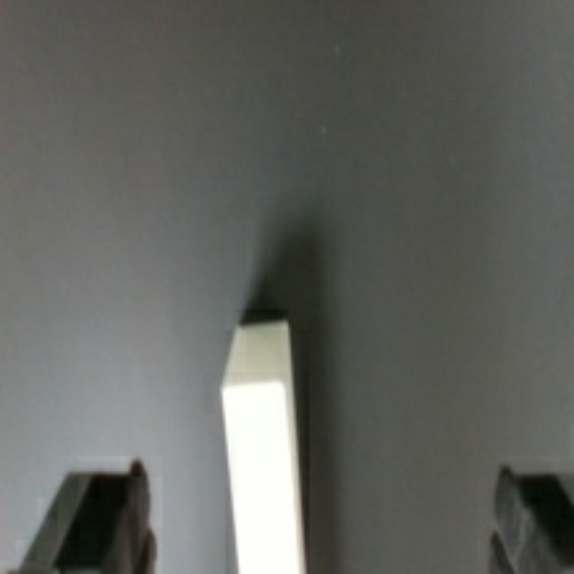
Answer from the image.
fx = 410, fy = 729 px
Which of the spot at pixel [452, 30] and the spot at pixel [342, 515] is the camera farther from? The spot at pixel [342, 515].
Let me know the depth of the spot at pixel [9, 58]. 15.0 cm.
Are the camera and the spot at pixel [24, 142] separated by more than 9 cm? Yep.
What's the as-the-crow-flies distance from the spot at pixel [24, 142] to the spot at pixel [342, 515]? 14.9 cm.
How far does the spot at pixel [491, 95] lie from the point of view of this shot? 14.3 cm.
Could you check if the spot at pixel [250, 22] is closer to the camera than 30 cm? Yep.
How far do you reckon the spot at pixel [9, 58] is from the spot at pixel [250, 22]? 8.8 cm.
